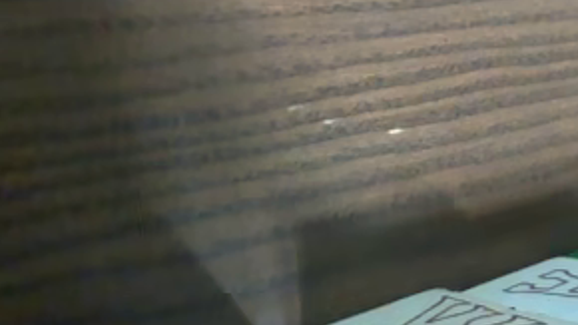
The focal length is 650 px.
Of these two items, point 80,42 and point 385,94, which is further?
point 385,94

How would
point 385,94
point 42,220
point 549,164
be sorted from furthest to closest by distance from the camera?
point 549,164
point 385,94
point 42,220

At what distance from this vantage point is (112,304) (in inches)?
3.39

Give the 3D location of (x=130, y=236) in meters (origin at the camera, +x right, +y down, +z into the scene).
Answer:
(-0.022, 0.010, 0.087)

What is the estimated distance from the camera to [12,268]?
0.079 m

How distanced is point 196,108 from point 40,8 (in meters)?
0.024

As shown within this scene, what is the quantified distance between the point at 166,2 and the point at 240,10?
0.011 m

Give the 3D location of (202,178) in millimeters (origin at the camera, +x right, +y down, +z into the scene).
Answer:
(-13, 2, 93)

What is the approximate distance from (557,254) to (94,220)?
96 mm

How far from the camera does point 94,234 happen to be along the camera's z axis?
0.085 m

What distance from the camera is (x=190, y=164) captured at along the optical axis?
0.092 metres

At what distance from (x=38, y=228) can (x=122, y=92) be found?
21 mm

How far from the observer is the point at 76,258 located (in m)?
0.083

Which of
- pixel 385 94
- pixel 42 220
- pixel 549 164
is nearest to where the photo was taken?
pixel 42 220

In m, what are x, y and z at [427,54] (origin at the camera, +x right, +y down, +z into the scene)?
(0.024, -0.018, 0.115)

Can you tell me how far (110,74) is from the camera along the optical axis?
86 millimetres

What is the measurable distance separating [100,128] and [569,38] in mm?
97

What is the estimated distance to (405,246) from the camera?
0.113m

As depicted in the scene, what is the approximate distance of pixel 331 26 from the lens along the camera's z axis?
0.104m

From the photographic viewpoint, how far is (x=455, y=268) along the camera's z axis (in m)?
0.119

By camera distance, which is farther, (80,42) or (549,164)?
(549,164)

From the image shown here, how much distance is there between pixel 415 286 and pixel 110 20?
6.8cm
